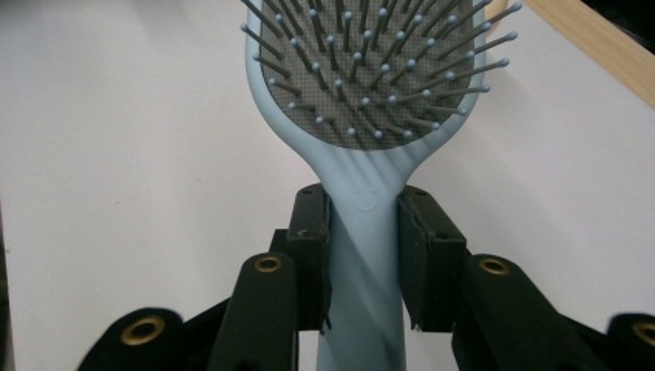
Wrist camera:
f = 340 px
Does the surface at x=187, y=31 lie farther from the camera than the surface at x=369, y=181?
yep
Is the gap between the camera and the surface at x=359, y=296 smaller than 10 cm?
yep
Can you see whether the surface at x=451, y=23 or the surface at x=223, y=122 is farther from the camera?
the surface at x=223, y=122
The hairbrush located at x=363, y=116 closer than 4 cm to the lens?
nope
